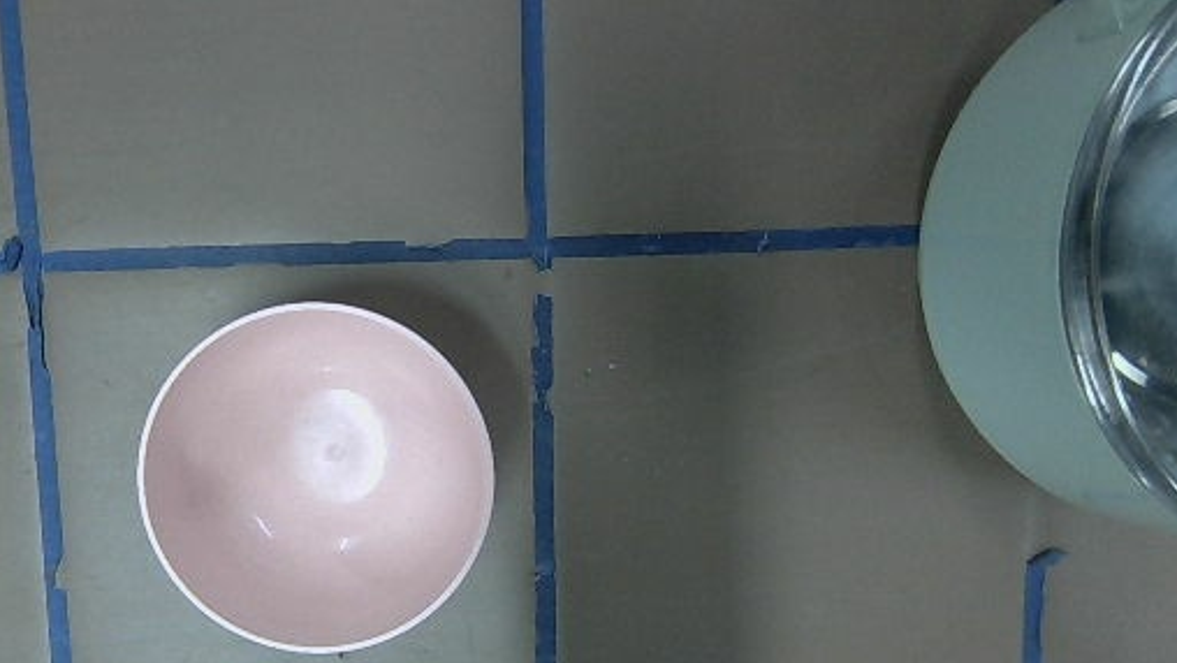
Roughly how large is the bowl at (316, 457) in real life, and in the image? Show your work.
Physical size ≈ 15.4 cm
Edge pixels: (140, 478), (492, 478)
Size in pixels = 492 - 140 = 352 px
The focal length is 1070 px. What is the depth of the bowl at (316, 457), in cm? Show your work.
Distance = focal length * physical size / size in pixels = 1070 * 15.4 / 352 = 46.8 cm
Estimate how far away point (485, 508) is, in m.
0.463
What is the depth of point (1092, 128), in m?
0.369
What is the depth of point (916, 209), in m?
0.500
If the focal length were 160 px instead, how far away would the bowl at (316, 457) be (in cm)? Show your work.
Distance = focal length * physical size / size in pixels = 160 * 15.4 / 352 = 7.0 cm
